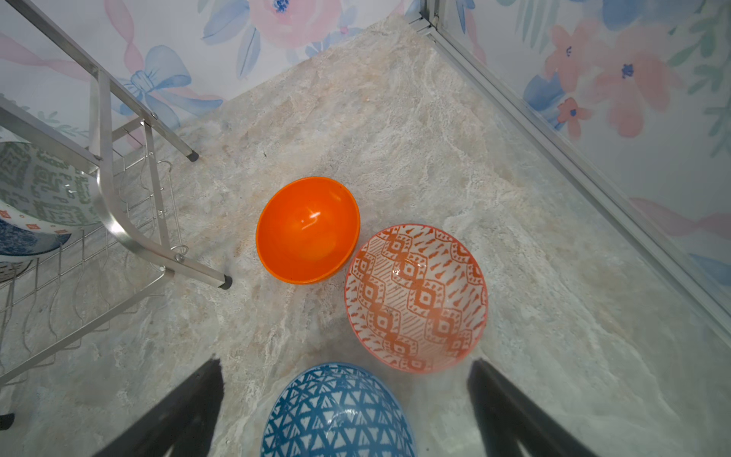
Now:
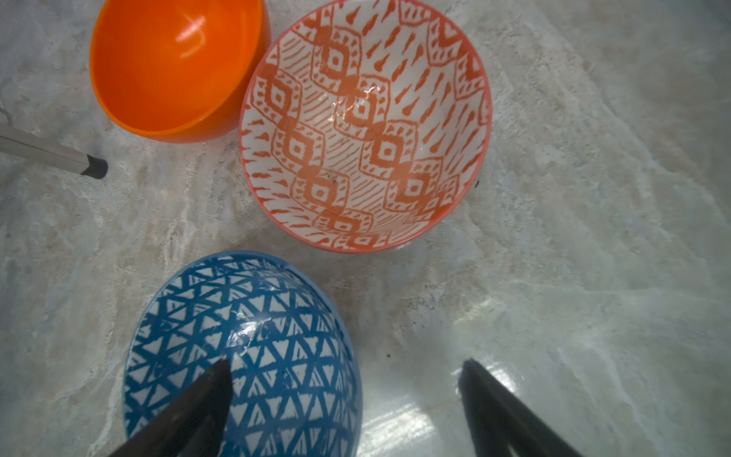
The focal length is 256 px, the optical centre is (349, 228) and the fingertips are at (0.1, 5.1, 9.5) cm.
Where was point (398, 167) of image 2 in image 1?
[432, 310]
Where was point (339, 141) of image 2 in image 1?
[394, 287]
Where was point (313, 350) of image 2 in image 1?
[374, 438]
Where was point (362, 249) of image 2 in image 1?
[417, 371]
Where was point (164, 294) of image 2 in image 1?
[292, 386]
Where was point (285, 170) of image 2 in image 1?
[363, 307]
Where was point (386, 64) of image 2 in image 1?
[425, 250]
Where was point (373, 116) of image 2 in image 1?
[416, 274]
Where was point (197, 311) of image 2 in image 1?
[301, 399]
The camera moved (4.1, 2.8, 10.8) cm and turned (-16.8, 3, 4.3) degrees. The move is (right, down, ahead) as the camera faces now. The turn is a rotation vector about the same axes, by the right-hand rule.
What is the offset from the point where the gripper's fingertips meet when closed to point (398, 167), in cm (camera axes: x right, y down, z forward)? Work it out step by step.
In image 1: (432, 310)
Lens distortion: small, but non-square pixels can throw off triangulation
Depth by eye: about 16.1 cm
Right of the camera: about 3.0 cm
Down from the camera: about -3.6 cm
Offset = (right, down, depth) - fingertips = (3.0, -3.6, 16.1) - (0.1, 5.1, 9.5) = (2.9, -8.7, 6.6) cm
Between the fingers? no
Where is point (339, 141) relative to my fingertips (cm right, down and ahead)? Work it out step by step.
In image 1: (394, 287)
Lens distortion: small, but non-square pixels can throw off triangulation
Depth by eye: about 17.1 cm
Right of the camera: about -0.7 cm
Down from the camera: about -5.5 cm
Offset = (right, down, depth) - fingertips = (-0.7, -5.5, 17.1) - (0.1, 5.1, 9.5) = (-0.8, -10.6, 7.6) cm
Between the fingers? no
